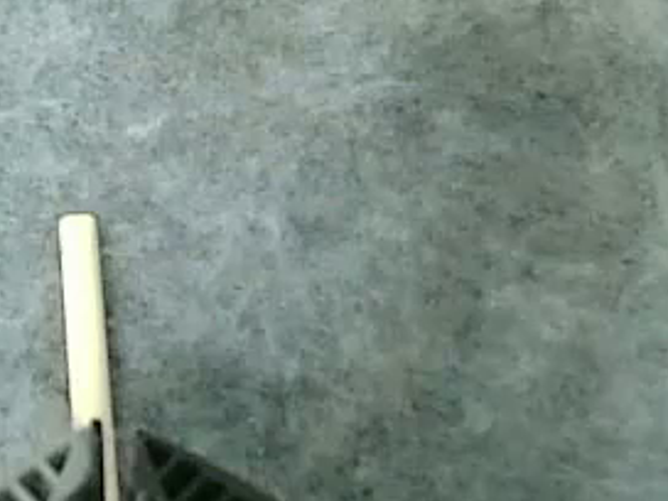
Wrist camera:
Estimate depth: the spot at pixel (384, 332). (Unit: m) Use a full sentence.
The z-distance from the camera to the spot at pixel (384, 332) is 0.14 meters.

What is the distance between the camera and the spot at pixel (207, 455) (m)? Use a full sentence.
The distance between the lens and the spot at pixel (207, 455) is 0.14 meters.

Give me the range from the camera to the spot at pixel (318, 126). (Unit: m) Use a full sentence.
The spot at pixel (318, 126) has a depth from the camera of 0.15 meters.

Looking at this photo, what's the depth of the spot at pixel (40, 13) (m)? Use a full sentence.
In camera coordinates, the spot at pixel (40, 13) has a depth of 0.15 meters.

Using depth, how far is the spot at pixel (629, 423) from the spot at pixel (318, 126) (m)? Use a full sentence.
As the crow flies, the spot at pixel (629, 423) to the spot at pixel (318, 126) is 0.05 meters.

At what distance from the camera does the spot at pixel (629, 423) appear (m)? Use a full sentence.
Along the camera's viewing axis, the spot at pixel (629, 423) is 0.14 meters out.

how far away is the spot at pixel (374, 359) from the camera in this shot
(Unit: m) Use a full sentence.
The z-distance from the camera to the spot at pixel (374, 359) is 0.14 meters.

